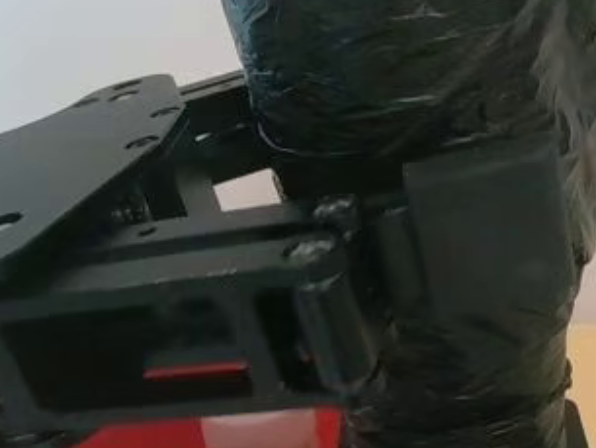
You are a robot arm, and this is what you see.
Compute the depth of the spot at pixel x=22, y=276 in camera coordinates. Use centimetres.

approximately 9.8 centimetres

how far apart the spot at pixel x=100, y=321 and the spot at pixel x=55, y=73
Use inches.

approximately 18.7 inches

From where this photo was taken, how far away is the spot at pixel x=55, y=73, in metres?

approximately 0.536 metres

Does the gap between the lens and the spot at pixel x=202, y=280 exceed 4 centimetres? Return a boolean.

true

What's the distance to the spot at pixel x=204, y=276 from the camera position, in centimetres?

approximately 9.9 centimetres

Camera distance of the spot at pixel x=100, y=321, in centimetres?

approximately 9.4 centimetres

